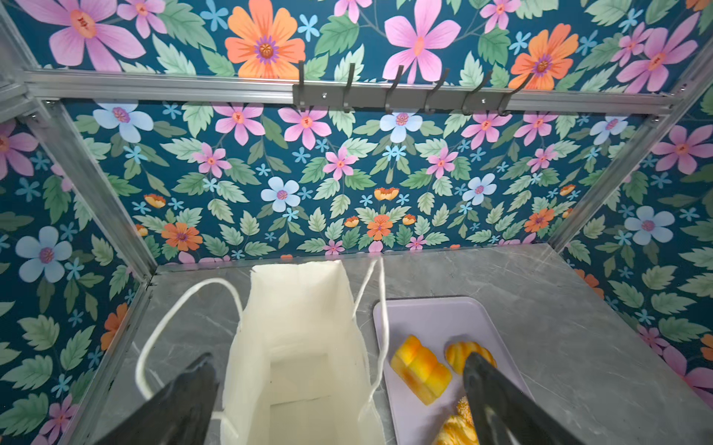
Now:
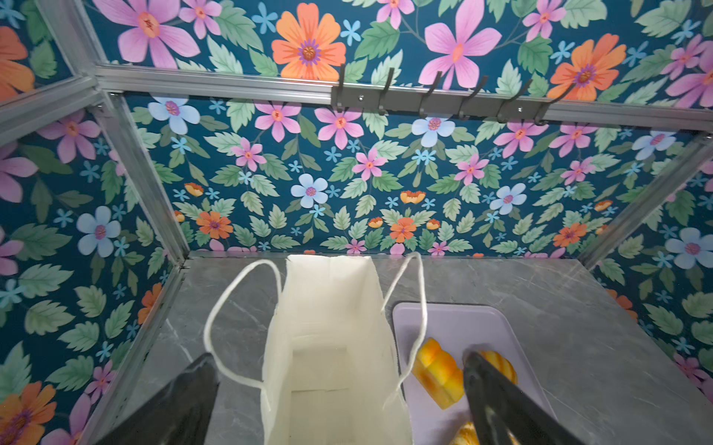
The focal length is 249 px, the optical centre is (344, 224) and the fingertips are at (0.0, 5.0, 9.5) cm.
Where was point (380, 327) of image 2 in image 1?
[352, 333]
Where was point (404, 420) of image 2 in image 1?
[376, 433]
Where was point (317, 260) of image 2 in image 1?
[284, 269]
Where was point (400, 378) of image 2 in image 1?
[372, 387]
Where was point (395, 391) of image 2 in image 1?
[368, 401]
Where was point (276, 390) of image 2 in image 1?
[246, 411]
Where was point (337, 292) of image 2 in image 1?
[309, 300]
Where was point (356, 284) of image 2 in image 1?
[328, 290]
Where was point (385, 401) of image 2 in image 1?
[360, 412]
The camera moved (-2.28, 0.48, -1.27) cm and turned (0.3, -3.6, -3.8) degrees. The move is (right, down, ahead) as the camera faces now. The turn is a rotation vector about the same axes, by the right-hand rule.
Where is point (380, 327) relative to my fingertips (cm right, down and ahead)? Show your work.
Match in image 1: (352, 333)
Lens distortion: small
Corrected for the turn = (352, 333) rotated by (-0.3, 3.6, 3.8) degrees = (360, 336)
Shift in x = 360 − 380 = -20 px
Pixels from centre = 360 − 344 = 16 px
Depth = (focal length × move right − pixels from centre × move ahead) / shift = (249 × (-2.28) − 16 × (-1.27)) / (-20) = (-567.72 − (-20.32)) / (-20) = -547.4 / (-20) = 27.4 cm
Right of the camera ≈ 3.9 cm
Down from the camera ≈ 10.7 cm
Offset = (right, down, depth) − fingertips = (3.9, 10.7, 27.4) − (0.0, 5.0, 9.5) = (3.9, 5.7, 17.9) cm
Between the fingers? no
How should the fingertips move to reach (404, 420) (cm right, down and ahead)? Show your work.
Match in image 1: (376, 433)
Lens distortion: small
Corrected for the turn = (376, 433) rotated by (-0.3, 3.6, 3.8) degrees = (378, 439)
Shift in x = 378 − 404 = -26 px
Pixels from centre = 378 − 344 = 34 px
Depth = (focal length × move right − pixels from centre × move ahead) / shift = (249 × (-2.28) − 34 × (-1.27)) / (-26) = (-567.72 − (-43.18)) / (-26) = -524.54 / (-26) = 20.2 cm
Right of the camera ≈ 4.9 cm
Down from the camera ≈ 15.0 cm
Offset = (right, down, depth) − fingertips = (4.9, 15.0, 20.2) − (0.0, 5.0, 9.5) = (4.9, 10.0, 10.7) cm
Between the fingers? no
